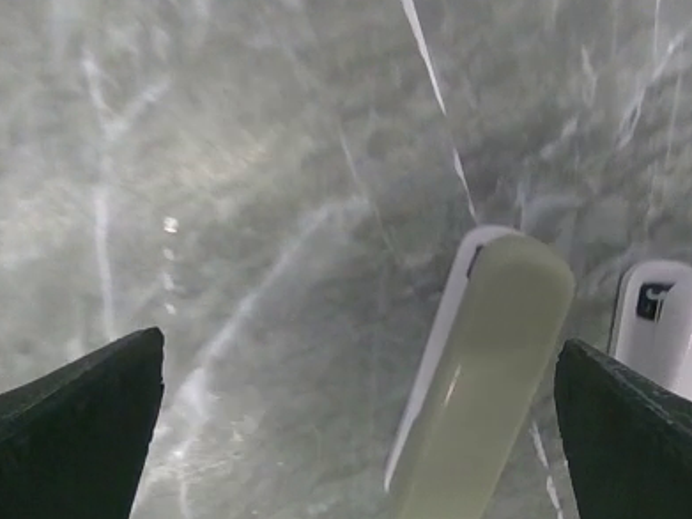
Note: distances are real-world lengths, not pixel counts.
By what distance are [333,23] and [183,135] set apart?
63 millimetres

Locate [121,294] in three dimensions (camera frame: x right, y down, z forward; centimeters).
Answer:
(-7.7, 1.2, 24.3)

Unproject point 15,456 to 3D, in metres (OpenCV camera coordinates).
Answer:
(-0.043, 0.026, 0.092)

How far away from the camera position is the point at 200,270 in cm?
24.3

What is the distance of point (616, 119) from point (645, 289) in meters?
0.06

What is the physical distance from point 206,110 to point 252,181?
1.10 inches

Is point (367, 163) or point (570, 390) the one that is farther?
point (367, 163)

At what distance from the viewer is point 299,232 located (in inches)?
9.52

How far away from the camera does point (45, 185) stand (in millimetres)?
239

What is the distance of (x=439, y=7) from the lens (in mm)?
234

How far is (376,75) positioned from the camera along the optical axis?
0.24 m

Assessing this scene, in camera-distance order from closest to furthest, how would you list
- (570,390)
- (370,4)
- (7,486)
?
(7,486) → (570,390) → (370,4)

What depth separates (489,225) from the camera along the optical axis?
0.24 metres

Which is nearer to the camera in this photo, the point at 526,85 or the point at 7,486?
the point at 7,486

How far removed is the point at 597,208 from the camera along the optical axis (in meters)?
0.24

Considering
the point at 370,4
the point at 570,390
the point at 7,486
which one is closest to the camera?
the point at 7,486

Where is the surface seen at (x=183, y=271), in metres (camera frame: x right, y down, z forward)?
(-0.056, 0.004, 0.243)

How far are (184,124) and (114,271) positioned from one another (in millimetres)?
56

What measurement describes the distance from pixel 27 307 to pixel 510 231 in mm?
169

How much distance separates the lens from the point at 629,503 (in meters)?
0.10

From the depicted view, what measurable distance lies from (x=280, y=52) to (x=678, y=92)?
0.459 feet

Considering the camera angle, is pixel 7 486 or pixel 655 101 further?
pixel 655 101

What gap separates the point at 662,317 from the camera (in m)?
0.21
